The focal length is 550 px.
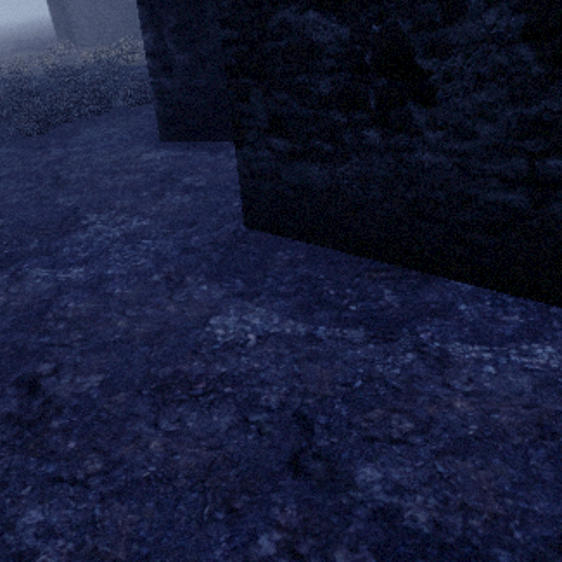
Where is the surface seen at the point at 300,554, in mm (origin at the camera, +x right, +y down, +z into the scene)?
(70, 993, 1888)

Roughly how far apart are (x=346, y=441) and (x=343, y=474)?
0.65ft

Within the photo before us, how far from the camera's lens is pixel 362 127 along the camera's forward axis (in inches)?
144

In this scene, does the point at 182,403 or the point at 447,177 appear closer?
the point at 182,403

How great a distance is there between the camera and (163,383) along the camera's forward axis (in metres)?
2.91

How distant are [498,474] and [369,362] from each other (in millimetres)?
912

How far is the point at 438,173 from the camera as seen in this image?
3442 millimetres

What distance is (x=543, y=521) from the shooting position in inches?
77.4

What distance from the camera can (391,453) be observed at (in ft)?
7.60

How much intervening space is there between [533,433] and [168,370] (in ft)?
5.93

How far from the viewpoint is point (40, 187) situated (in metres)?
6.75

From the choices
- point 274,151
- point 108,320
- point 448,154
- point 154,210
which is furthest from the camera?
point 154,210

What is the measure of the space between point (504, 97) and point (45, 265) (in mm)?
3491

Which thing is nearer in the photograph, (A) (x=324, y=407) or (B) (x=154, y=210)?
(A) (x=324, y=407)

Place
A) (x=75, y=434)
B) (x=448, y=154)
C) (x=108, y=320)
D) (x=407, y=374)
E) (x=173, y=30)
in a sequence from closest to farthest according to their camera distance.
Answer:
(x=75, y=434) → (x=407, y=374) → (x=448, y=154) → (x=108, y=320) → (x=173, y=30)

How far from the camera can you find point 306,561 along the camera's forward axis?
1860 millimetres

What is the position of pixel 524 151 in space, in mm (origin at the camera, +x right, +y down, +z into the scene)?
(1205, -614, 3076)

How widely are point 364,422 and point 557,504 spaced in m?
0.81

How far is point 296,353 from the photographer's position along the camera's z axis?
3057mm

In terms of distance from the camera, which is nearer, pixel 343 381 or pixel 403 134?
pixel 343 381

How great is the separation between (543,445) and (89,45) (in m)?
31.6

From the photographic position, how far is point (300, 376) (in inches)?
113

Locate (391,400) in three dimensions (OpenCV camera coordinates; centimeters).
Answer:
(52, 58, 263)
